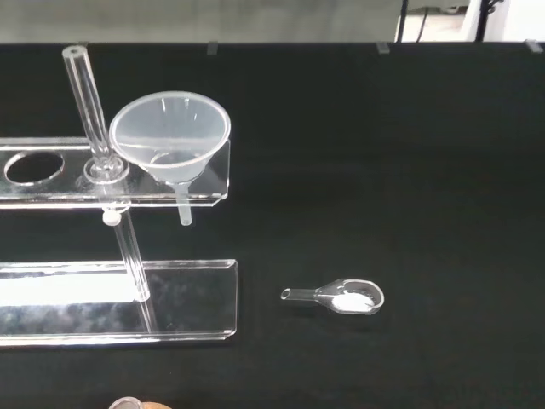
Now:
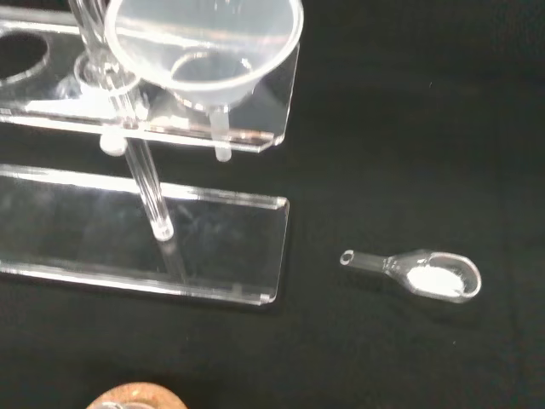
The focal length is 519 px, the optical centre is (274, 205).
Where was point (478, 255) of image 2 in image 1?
[381, 280]
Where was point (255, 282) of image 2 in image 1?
[217, 323]
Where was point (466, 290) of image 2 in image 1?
[374, 305]
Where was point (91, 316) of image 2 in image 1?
[91, 366]
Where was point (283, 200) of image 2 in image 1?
[233, 261]
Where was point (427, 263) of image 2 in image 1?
[344, 289]
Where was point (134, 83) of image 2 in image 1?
[124, 175]
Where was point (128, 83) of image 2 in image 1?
[120, 176]
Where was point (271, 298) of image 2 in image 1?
[232, 332]
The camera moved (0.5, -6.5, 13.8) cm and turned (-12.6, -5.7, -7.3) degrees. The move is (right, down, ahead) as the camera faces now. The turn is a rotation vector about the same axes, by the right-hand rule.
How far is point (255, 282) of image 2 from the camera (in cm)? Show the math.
In image 1: (217, 323)
Lens distortion: small
Without the rotation = (217, 323) rotated by (12.6, 5.7, 7.3) degrees = (263, 202)
Parallax in y = 202 - 282 = -80 px
Pixels from centre = 202 - 205 = -3 px
Depth = (focal length · move down - pixels from centre · move ahead) / parallax = (519 · (-6.5) - (-3) · 13.8) / (-80) = (-3373.5 - (-41.4)) / (-80) = -3332.1 / (-80) = 41.7 cm
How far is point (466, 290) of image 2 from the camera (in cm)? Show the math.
In image 1: (374, 305)
Lens distortion: small
Without the rotation = (374, 305) rotated by (12.6, 5.7, 7.3) degrees = (420, 206)
Parallax in y = 206 - 290 = -84 px
Pixels from centre = 206 - 205 = 1 px
Depth = (focal length · move down - pixels from centre · move ahead) / parallax = (519 · (-6.5) - 1 · 13.8) / (-84) = (-3373.5 - 13.8) / (-84) = -3387.3 / (-84) = 40.3 cm
